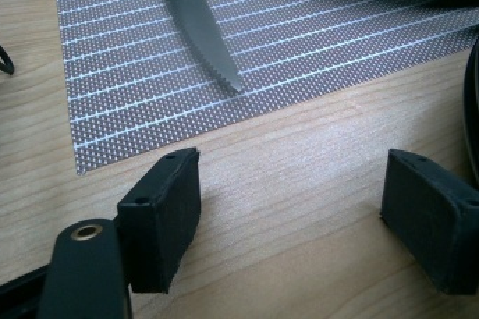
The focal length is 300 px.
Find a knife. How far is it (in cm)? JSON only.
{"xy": [198, 22], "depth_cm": 14.4}
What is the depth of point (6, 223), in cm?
10.1
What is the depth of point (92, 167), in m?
0.112
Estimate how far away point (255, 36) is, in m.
0.149
